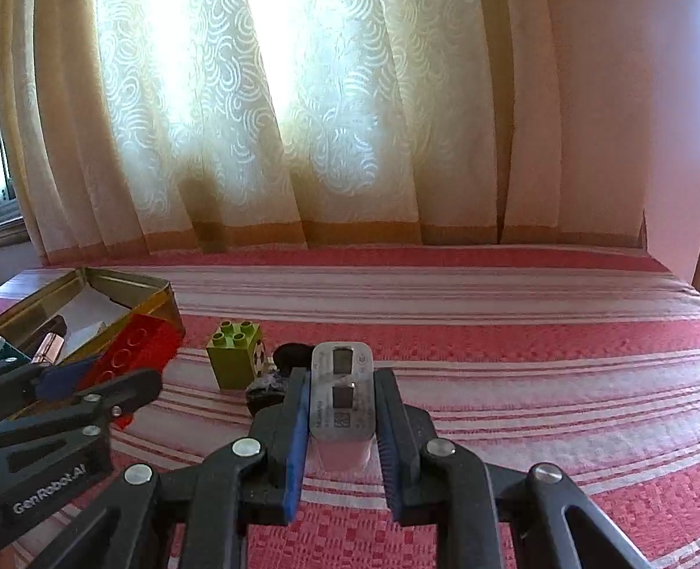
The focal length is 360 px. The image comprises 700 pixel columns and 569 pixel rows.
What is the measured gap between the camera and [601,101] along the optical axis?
0.323 meters

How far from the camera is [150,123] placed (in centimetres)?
39.0

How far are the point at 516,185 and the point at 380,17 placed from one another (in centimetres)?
25.9

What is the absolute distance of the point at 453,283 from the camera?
36.0 cm

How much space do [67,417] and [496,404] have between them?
0.233 metres

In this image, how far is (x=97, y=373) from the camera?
0.510ft

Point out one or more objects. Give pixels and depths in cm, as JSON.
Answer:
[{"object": "green brick", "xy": [236, 354], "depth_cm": 22.4}]

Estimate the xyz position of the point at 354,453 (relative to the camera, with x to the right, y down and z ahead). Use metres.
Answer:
(0.002, 0.055, 0.108)

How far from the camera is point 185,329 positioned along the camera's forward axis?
1.008 ft

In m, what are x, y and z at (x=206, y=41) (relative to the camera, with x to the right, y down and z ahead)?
(-0.171, -0.295, 0.333)

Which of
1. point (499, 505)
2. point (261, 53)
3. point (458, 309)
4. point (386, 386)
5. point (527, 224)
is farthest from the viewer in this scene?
point (527, 224)

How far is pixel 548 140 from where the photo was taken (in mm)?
361

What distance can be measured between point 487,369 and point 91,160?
1.888ft

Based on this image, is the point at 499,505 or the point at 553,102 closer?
the point at 499,505

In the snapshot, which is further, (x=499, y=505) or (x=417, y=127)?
(x=417, y=127)

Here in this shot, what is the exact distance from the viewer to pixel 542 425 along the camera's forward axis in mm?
187

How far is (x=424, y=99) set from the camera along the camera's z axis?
0.379 metres

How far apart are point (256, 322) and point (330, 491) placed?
0.619 ft
